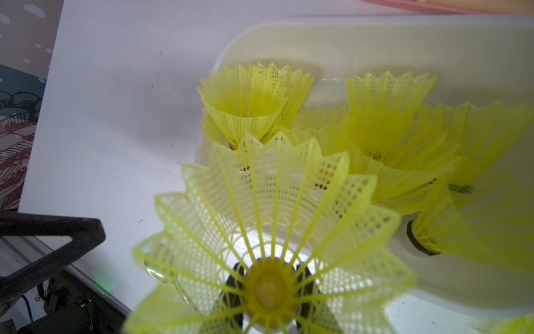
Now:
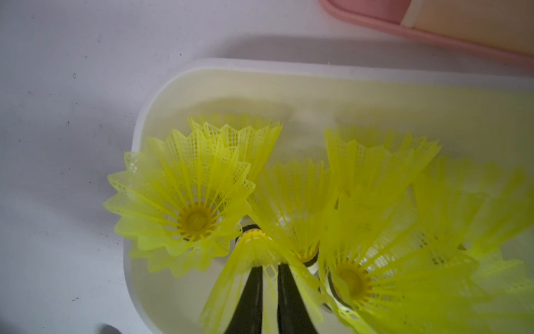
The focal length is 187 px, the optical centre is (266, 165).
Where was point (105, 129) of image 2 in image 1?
[177, 90]
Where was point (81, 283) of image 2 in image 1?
[146, 208]
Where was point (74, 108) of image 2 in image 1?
[158, 75]
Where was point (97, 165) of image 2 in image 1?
[168, 117]
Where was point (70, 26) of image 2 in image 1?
[162, 18]
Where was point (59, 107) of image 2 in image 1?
[147, 75]
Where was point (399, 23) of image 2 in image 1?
[415, 1]
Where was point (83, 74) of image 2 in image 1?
[167, 51]
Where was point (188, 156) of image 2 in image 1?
[247, 87]
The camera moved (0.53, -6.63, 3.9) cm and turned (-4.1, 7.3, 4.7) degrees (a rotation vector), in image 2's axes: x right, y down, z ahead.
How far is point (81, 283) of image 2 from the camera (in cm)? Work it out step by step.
In image 1: (146, 208)
Lens distortion: small, but non-square pixels can throw off triangulation
Estimated depth ≈ 20.3 cm
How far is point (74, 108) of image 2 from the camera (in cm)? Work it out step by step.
In image 1: (158, 75)
Lens distortion: small, but non-square pixels can throw off triangulation
Estimated depth ≈ 19.6 cm
